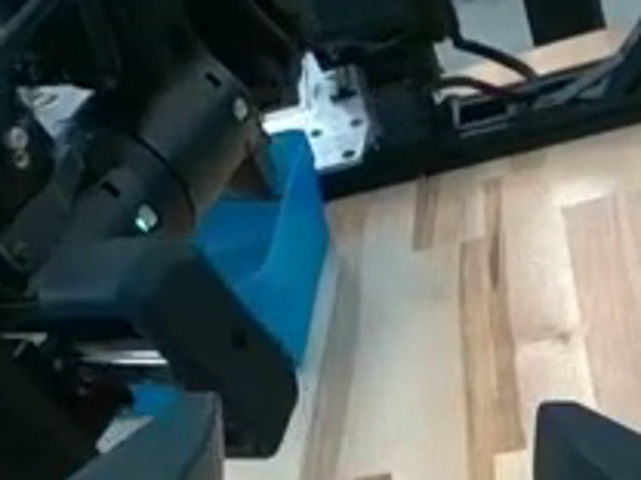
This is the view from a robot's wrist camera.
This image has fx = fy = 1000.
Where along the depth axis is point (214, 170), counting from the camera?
32 centimeters
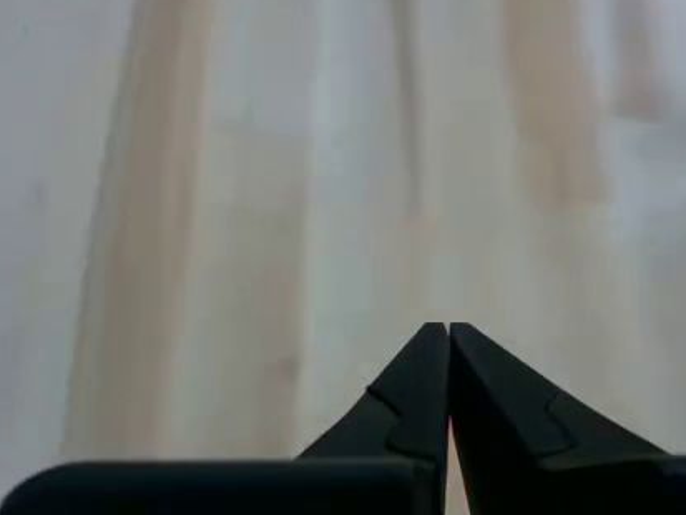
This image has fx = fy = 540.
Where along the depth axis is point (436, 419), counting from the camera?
7 centimeters
